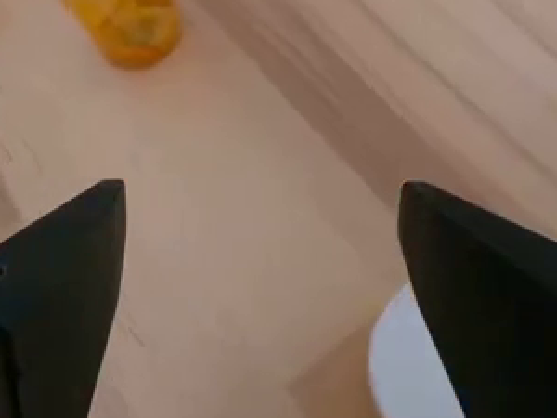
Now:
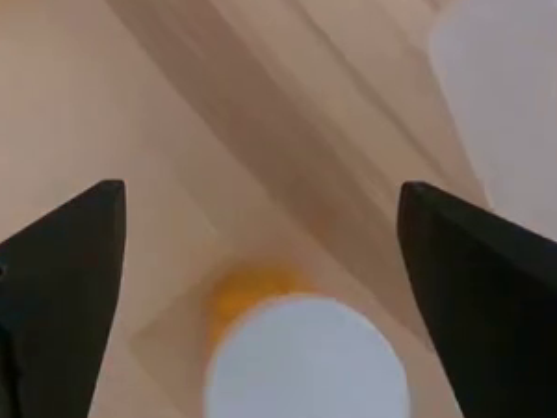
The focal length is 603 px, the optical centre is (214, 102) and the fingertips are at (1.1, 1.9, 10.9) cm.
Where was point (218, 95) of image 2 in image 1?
[374, 159]
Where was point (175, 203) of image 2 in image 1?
[333, 255]
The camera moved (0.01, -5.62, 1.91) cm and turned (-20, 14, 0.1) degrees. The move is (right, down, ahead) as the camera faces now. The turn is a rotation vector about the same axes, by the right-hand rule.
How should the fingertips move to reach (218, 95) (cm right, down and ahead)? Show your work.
Match in image 1: (374, 159)
Lens distortion: small
Corrected for the turn = (374, 159) rotated by (20, -14, -0.1) degrees = (224, -55)
Shift in y = -55 − 95 = -150 px
Pixels from centre = -55 − 102 = -157 px
Depth = (focal length × move down − pixels from centre × move ahead) ÷ shift = (603 × (-5.62) − (-157) × 1.91) ÷ (-150) = (-3388.86 − (-299.87)) ÷ (-150) = -3088.99 ÷ (-150) = 20.6 cm
Right of the camera = (x − centre x) × depth ÷ focal length = (218 − 214) × 20.6 ÷ 603 = 0.1 cm
Down from the camera = (y − centre y) × depth ÷ focal length = (95 − 102) × 20.6 ÷ 603 = -0.2 cm
From the fingertips = (right, down, depth) − fingertips = (0.1, -0.2, 20.6) − (1.1, 1.9, 10.9) = (-1.0, -2.1, 9.7) cm
Between the fingers? no
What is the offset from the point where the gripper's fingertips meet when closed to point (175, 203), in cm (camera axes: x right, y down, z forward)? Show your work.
Match in image 1: (333, 255)
Lens distortion: small
Corrected for the turn = (333, 255) rotated by (20, -14, -0.1) degrees = (182, 39)
Shift in y = 39 − 203 = -164 px
Pixels from centre = 39 − 102 = -63 px
Depth = (focal length × move down − pixels from centre × move ahead) ÷ shift = (603 × (-5.62) − (-63) × 1.91) ÷ (-164) = (-3388.86 − (-120.33)) ÷ (-164) = -3268.53 ÷ (-164) = 19.9 cm
Right of the camera = (x − centre x) × depth ÷ focal length = (175 − 214) × 19.9 ÷ 603 = -1.3 cm
Down from the camera = (y − centre y) × depth ÷ focal length = (203 − 102) × 19.9 ÷ 603 = 3.3 cm
From the fingertips = (right, down, depth) − fingertips = (-1.3, 3.3, 19.9) − (1.1, 1.9, 10.9) = (-2.4, 1.4, 9.0) cm
Between the fingers? no
